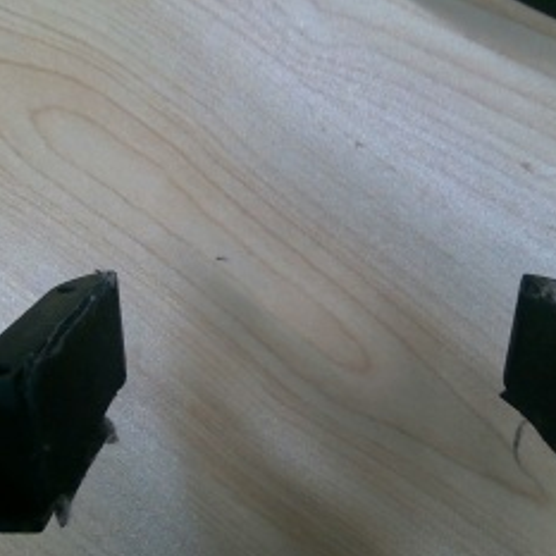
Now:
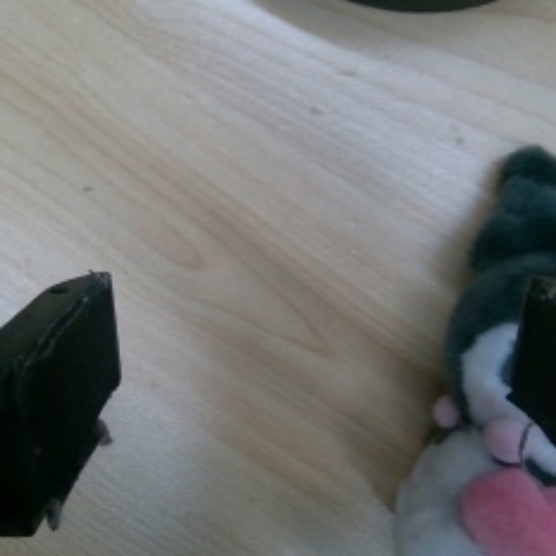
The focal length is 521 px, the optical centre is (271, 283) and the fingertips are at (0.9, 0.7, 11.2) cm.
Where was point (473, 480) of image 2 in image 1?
out of view
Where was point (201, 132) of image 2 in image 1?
[375, 189]
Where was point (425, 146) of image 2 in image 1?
out of view
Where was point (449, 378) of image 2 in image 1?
out of view
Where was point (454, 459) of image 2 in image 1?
out of view
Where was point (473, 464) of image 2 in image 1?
out of view
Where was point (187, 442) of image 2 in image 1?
out of view
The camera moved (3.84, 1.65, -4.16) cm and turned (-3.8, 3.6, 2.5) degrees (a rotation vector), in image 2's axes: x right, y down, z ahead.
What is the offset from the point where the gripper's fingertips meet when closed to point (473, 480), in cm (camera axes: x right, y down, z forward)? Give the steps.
Same point in image 1: out of view, so can't triangulate
Depth: about 12.3 cm
Right of the camera = (x - centre x) * depth / focal length = (473 - 271) * 12.3 / 521 = 4.8 cm
Down from the camera = (y - centre y) * depth / focal length = (480 - 283) * 12.3 / 521 = 4.7 cm
From the fingertips = (right, down, depth) - fingertips = (4.8, 4.7, 12.3) - (0.9, 0.7, 11.2) = (3.9, 4.0, 1.1) cm
Between the fingers? no
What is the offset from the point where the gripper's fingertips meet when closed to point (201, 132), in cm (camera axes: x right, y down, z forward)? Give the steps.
Same point in image 1: (375, 189)
Lens distortion: small
Corrected for the turn = (375, 189) rotated by (3.8, -3.6, -2.5) degrees = (338, 150)
Disparity in x = 338 - 201 = 137 px
Pixels from centre = 338 - 271 = 67 px
Depth = (focal length * move right - pixels from centre * move ahead) / disparity = (521 * 3.84 - 67 * (-4.16)) / 137 = (2000.64 - (-278.72)) / 137 = 2279.36 / 137 = 16.6 cm
Right of the camera = (x - centre x) * depth / focal length = (201 - 271) * 16.6 / 521 = -2.2 cm
Down from the camera = (y - centre y) * depth / focal length = (132 - 283) * 16.6 / 521 = -4.8 cm
From the fingertips = (right, down, depth) - fingertips = (-2.2, -4.8, 16.6) - (0.9, 0.7, 11.2) = (-3.1, -5.5, 5.4) cm
Between the fingers? no
